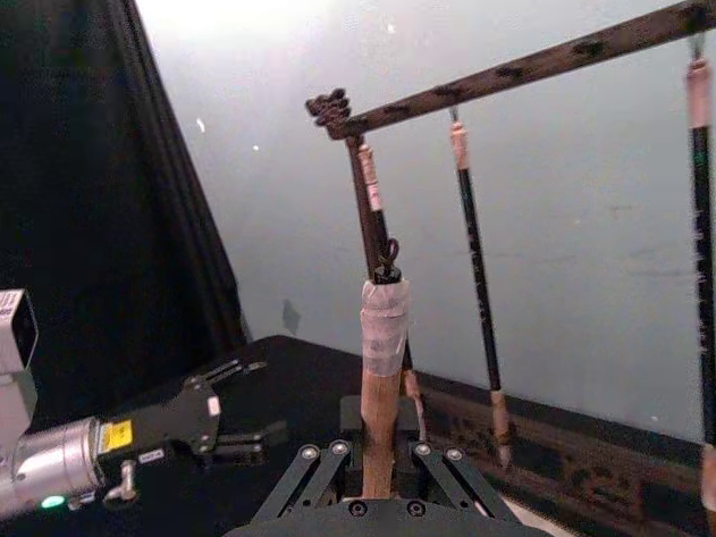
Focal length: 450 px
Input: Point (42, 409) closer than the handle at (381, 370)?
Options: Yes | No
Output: No
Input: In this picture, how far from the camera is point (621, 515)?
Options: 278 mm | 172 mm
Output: 278 mm
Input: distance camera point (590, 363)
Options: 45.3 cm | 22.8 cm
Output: 45.3 cm
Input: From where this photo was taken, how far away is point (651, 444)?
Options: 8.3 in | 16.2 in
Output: 16.2 in
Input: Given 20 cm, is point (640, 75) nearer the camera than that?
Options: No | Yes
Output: No
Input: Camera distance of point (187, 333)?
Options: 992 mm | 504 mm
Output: 992 mm
